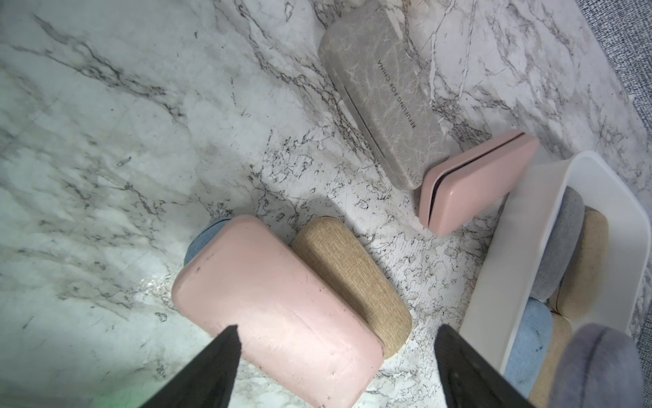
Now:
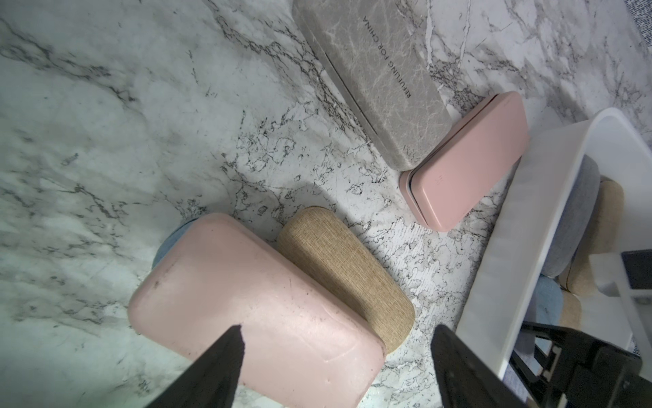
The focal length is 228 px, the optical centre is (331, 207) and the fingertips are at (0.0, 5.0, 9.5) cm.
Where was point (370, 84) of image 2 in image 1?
[381, 114]
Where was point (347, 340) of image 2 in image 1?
[351, 337]
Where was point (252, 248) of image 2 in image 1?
[277, 246]
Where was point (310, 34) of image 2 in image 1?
[332, 70]
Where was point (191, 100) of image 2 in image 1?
[228, 118]
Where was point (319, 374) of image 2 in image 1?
[325, 365]
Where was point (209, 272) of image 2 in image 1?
[241, 263]
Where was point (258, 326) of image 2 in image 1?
[276, 316]
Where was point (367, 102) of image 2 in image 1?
[378, 129]
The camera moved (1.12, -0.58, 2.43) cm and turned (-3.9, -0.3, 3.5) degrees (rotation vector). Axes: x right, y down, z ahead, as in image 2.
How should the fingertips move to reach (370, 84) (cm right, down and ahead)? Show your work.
Same point in image 1: (381, 114)
Lens distortion: small
Without the rotation = (381, 114) rotated by (3.9, 0.3, -3.5) degrees = (377, 92)
Parallax in y = 92 - 84 = 8 px, too small to triangulate
Estimated depth ≈ 18.1 cm
Right of the camera ≈ 3.0 cm
Down from the camera ≈ -9.2 cm
Offset = (right, down, depth) - fingertips = (3.0, -9.2, 18.1) - (0.0, 5.0, 9.5) = (3.0, -14.2, 8.6) cm
Would the fingertips close on that exact spot? no
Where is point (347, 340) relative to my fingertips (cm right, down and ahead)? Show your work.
Same point in image 1: (351, 337)
Lens distortion: small
Without the rotation = (351, 337) rotated by (3.9, 0.3, -3.5) degrees = (359, 316)
Parallax in y = 316 - 340 = -24 px
Pixels from centre = 316 - 207 = 109 px
Depth = (focal length · move down - pixels from centre · move ahead) / parallax = (228 · (-0.58) - 109 · 2.43) / (-24) = (-132.24 - 264.87) / (-24) = -397.11 / (-24) = 16.5 cm
Right of the camera ≈ 1.1 cm
Down from the camera ≈ 9.0 cm
Offset = (right, down, depth) - fingertips = (1.1, 9.0, 16.5) - (0.0, 5.0, 9.5) = (1.1, 4.0, 7.0) cm
Would the fingertips close on that exact spot? no
